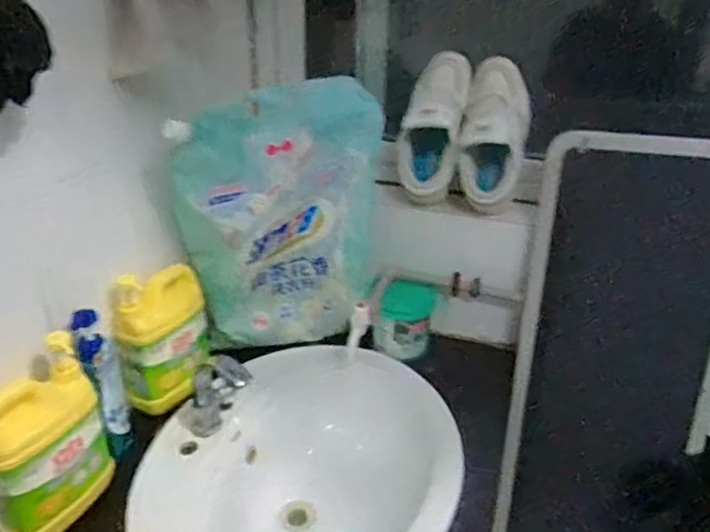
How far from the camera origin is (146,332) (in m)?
0.93

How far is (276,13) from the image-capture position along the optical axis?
1151mm

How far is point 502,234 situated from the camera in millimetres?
1074

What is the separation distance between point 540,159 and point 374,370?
448 mm

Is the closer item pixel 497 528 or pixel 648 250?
pixel 648 250

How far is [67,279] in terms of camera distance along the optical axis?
2.751 feet

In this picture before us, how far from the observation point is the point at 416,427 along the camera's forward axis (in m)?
1.01

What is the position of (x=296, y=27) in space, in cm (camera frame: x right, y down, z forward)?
(-11.2, -45.7, 116.9)

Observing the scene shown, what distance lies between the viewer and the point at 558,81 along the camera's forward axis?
1011 mm

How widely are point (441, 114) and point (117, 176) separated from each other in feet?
1.69

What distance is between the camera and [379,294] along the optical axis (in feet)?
3.79

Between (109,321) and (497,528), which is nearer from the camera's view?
(109,321)

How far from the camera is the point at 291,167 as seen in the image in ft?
3.38

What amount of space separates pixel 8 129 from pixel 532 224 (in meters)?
0.78

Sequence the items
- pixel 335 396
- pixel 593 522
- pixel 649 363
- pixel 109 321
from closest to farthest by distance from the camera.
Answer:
1. pixel 109 321
2. pixel 335 396
3. pixel 649 363
4. pixel 593 522

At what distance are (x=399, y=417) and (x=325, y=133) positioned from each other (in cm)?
49.1

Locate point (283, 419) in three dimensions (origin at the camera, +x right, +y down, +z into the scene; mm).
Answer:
(-116, 251, 1001)

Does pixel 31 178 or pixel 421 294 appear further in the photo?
pixel 421 294

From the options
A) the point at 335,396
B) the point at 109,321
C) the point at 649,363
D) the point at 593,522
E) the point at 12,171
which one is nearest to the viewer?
the point at 12,171

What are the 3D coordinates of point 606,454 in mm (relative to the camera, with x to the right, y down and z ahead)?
(530, 397, 1255)

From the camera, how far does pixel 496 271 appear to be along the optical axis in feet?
3.60

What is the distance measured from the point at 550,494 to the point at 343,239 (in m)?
0.77

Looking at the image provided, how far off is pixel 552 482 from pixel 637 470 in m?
0.20
